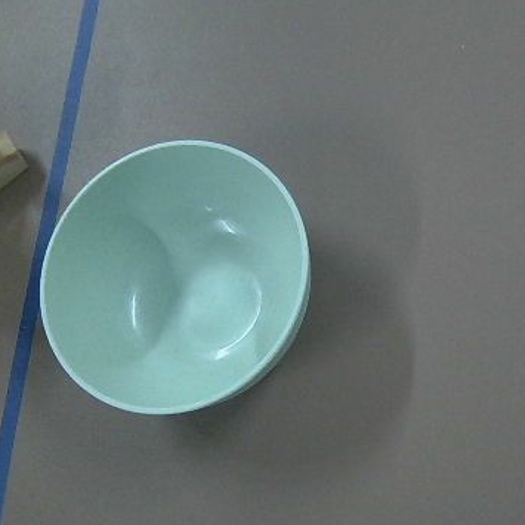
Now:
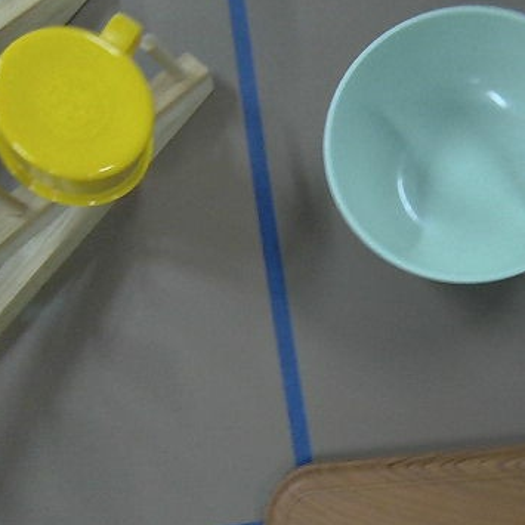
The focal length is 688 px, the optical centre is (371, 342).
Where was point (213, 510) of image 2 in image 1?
out of view
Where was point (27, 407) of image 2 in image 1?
out of view
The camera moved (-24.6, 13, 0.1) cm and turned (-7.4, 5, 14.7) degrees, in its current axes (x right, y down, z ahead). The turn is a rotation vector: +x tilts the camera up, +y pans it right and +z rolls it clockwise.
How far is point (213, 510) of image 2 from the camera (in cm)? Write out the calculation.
Match in image 1: out of view, so can't triangulate
Depth by eye ~ 37.3 cm
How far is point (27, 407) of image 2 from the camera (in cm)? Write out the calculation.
Match in image 1: out of view, so can't triangulate
Depth by eye ~ 38.9 cm
